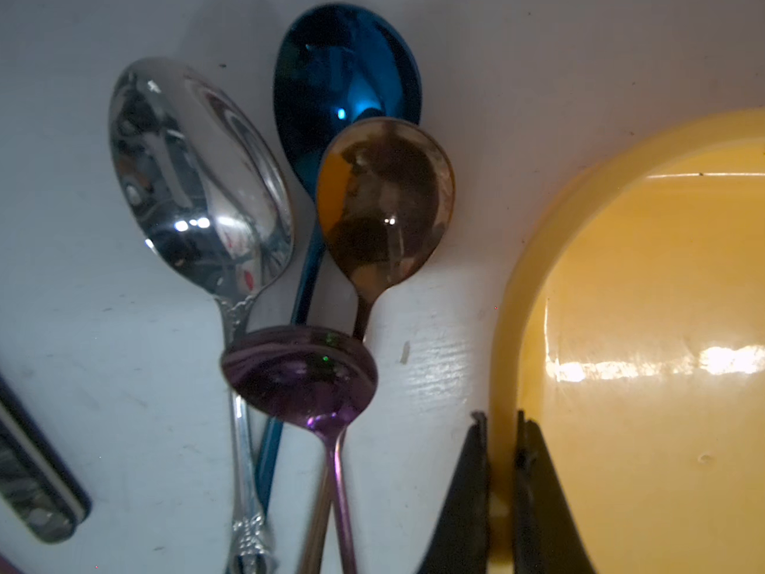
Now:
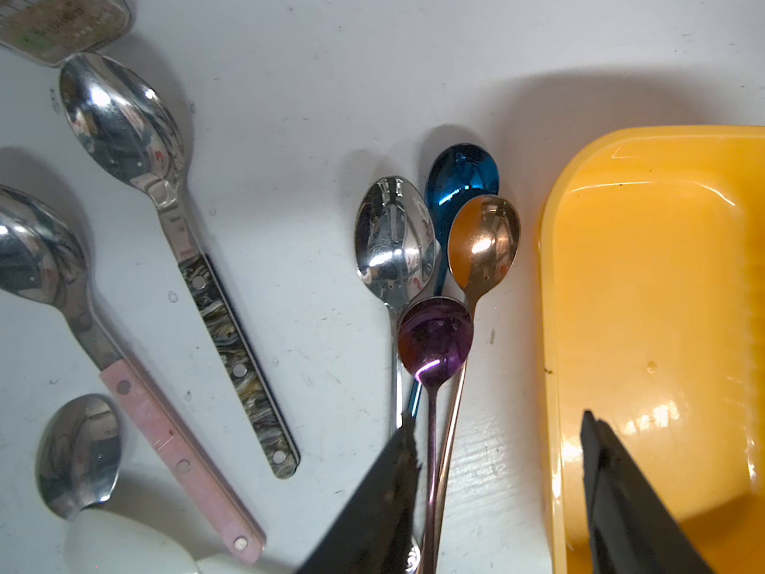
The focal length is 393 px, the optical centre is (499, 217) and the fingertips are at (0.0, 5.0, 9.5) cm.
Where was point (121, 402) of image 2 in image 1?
out of view
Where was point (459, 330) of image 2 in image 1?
[346, 377]
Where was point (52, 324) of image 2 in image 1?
out of view
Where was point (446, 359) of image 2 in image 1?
[325, 415]
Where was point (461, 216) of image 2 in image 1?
[332, 161]
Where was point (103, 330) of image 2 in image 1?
out of view
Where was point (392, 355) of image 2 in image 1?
[228, 382]
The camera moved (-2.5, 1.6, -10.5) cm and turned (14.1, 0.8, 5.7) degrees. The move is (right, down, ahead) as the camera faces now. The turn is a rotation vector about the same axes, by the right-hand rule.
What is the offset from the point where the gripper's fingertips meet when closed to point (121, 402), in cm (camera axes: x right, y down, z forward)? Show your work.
Match in image 1: out of view, so can't triangulate
Estimated depth ≈ 19.0 cm
Right of the camera ≈ -18.3 cm
Down from the camera ≈ 8.4 cm
Offset = (right, down, depth) - fingertips = (-18.3, 8.4, 19.0) - (0.0, 5.0, 9.5) = (-18.3, 3.4, 9.5) cm
If I closed now, would that point be between the fingertips? no
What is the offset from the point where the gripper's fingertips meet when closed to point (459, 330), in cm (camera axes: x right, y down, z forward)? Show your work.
Match in image 1: (346, 377)
Lens distortion: small
Corrected for the turn = (346, 377) rotated by (-14.1, -0.8, -5.7) degrees = (340, 525)
Disparity in y = 525 - 330 = 195 px
Pixels from centre = 525 - 217 = 308 px
Depth = (focal length × move down - pixels from centre × move ahead) / disparity = (393 × 1.6 - 308 × (-10.5)) / 195 = (628.8 - (-3234)) / 195 = 3862.8 / 195 = 19.8 cm
Right of the camera ≈ -2.0 cm
Down from the camera ≈ 5.4 cm
Offset = (right, down, depth) - fingertips = (-2.0, 5.4, 19.8) - (0.0, 5.0, 9.5) = (-2.0, 0.4, 10.3) cm
If I closed now, would that point be between the fingertips? no
